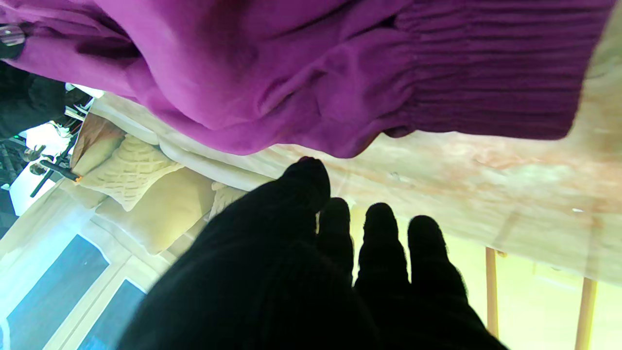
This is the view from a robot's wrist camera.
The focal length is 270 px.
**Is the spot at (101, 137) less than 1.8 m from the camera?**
yes

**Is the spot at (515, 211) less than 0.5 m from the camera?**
yes

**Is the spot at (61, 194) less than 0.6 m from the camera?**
no

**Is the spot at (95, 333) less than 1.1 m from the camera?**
yes

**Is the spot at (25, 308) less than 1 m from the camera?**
yes

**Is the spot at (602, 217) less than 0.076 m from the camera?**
no

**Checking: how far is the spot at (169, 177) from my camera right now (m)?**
0.738 m

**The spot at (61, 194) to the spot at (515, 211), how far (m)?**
1.039 m

